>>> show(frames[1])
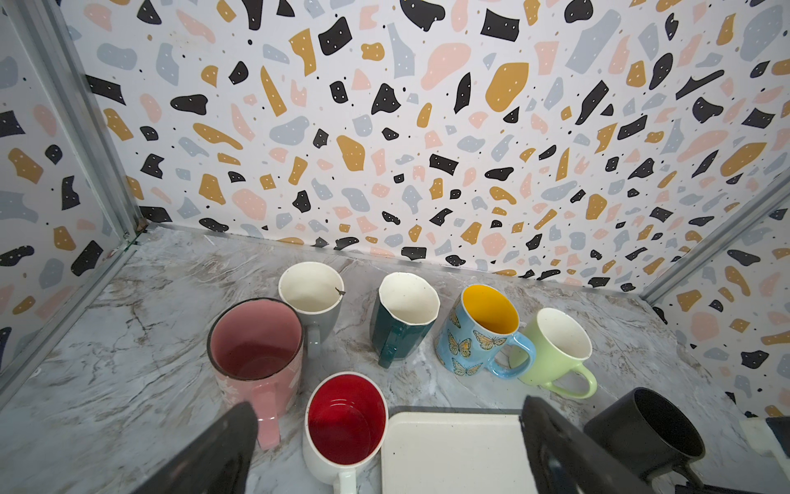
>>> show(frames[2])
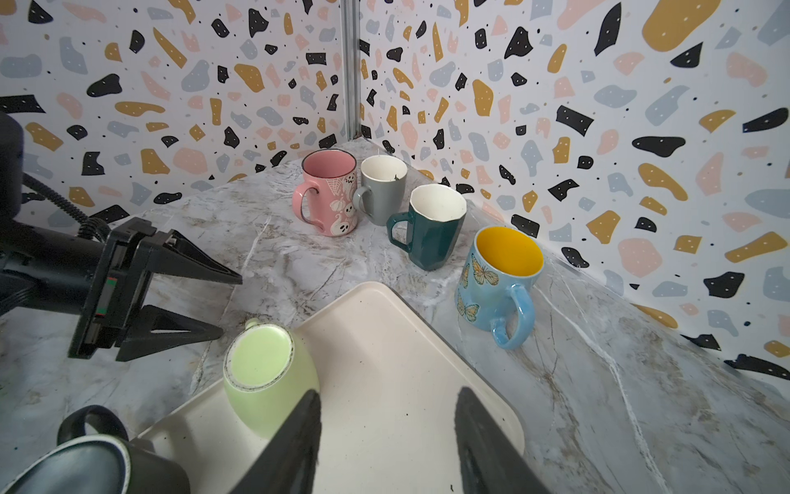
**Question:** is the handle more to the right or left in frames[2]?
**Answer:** right

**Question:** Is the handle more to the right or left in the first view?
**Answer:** right

